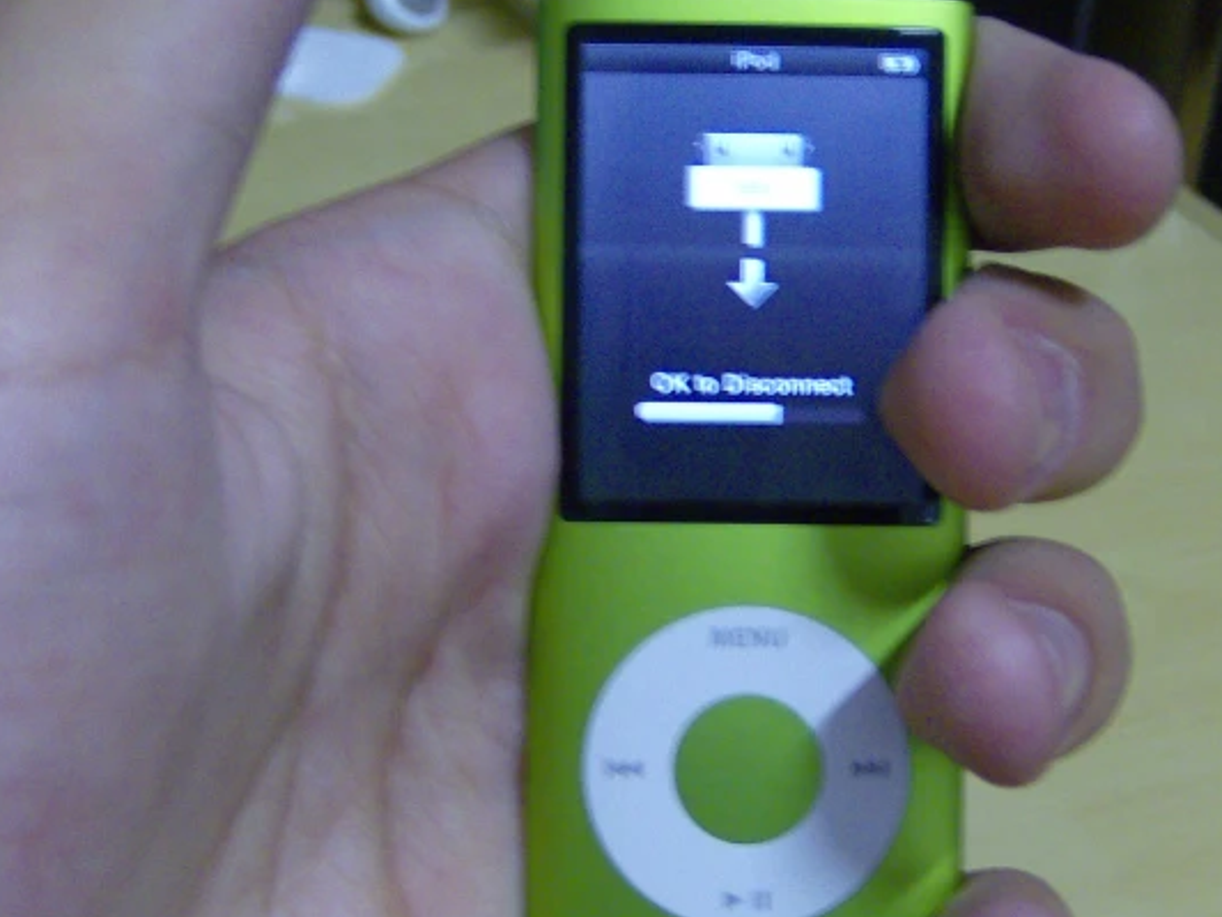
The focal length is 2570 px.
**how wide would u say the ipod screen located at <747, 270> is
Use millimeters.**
33 millimeters.

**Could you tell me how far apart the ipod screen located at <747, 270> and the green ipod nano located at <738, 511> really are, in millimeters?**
21 millimeters.

